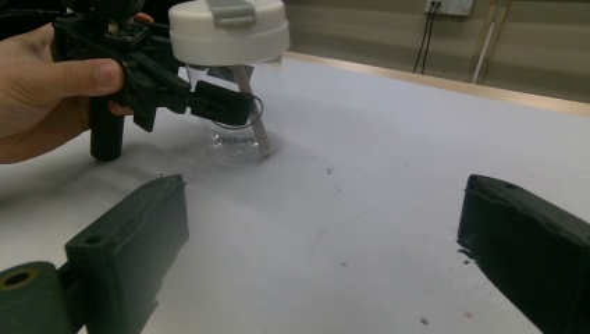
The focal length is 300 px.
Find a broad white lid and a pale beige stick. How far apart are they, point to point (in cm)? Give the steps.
Broad white lid: pixel (209, 45), depth ≈ 18.4 cm
Pale beige stick: pixel (242, 80), depth ≈ 20.2 cm
Difference across the image ≈ 2.3 cm
Depth difference = 20.2 - 18.4 = 1.8 cm
Total distance = √(difference across the image² + depth difference²) = √(2.3² + 1.8²) = 2.9 cm
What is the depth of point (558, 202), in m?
0.202
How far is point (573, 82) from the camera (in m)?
1.128
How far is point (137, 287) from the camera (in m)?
0.064
